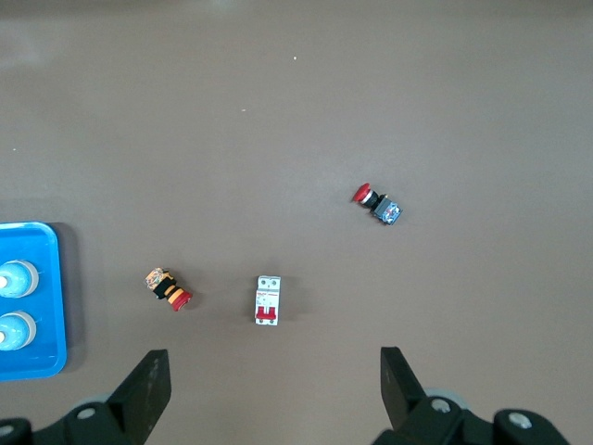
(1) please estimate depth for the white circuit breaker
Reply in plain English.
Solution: The white circuit breaker has a depth from the camera of 56.7 centimeters.
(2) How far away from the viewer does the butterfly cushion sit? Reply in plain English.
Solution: This photo doesn't show any butterfly cushion.
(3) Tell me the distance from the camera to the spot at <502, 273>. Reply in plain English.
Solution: The depth of the spot at <502, 273> is 63.6 centimeters.
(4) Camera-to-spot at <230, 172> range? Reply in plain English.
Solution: The camera sees the spot at <230, 172> at a depth of 62.5 centimeters.
